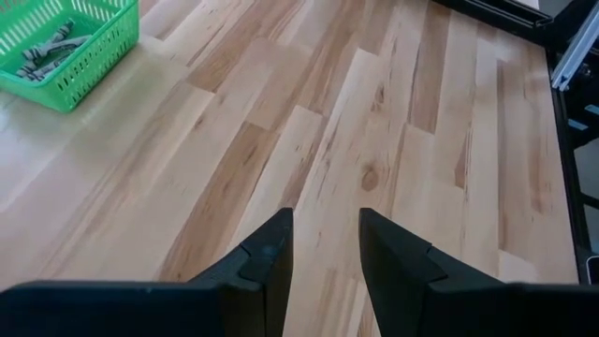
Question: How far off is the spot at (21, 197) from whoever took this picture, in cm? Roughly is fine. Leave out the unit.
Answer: 25

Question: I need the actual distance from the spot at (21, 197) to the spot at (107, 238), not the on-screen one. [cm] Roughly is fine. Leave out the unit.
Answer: 8

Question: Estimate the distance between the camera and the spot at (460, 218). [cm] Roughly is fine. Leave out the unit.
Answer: 33

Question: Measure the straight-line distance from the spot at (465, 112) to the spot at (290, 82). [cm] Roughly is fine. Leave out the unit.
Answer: 25

